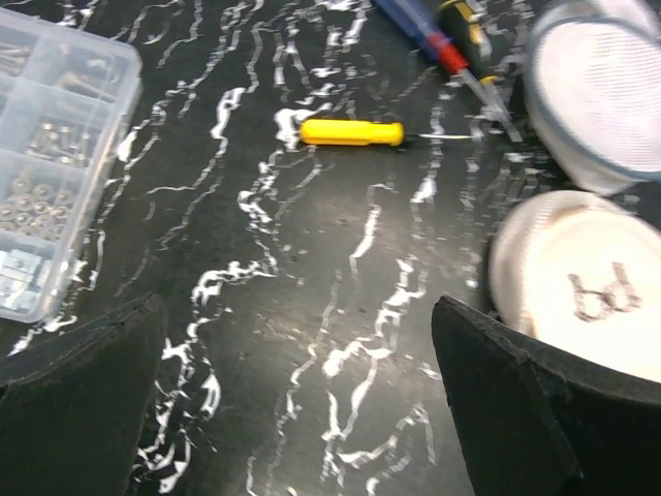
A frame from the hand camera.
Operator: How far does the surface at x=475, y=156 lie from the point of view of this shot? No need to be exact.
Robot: approx. 0.40 meters
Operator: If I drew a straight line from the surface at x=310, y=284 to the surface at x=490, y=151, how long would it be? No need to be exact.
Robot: approx. 0.21 meters
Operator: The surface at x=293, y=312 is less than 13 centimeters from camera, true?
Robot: no
